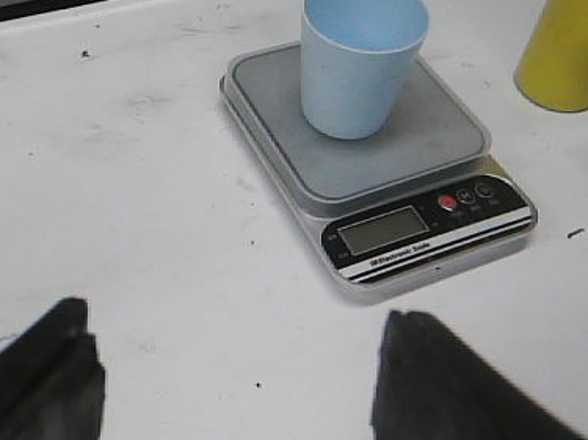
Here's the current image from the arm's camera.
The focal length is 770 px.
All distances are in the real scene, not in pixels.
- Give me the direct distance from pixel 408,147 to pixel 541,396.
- approx. 16.8 cm
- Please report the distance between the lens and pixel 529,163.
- approx. 55.6 cm
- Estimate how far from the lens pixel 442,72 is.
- approx. 61.2 cm
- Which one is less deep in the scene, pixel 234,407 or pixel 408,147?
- pixel 234,407
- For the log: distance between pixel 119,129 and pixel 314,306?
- approx. 19.2 cm
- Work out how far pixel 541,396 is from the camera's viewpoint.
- approx. 43.9 cm
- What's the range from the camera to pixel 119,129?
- approx. 53.4 cm
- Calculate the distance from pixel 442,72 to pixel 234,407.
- approx. 33.0 cm
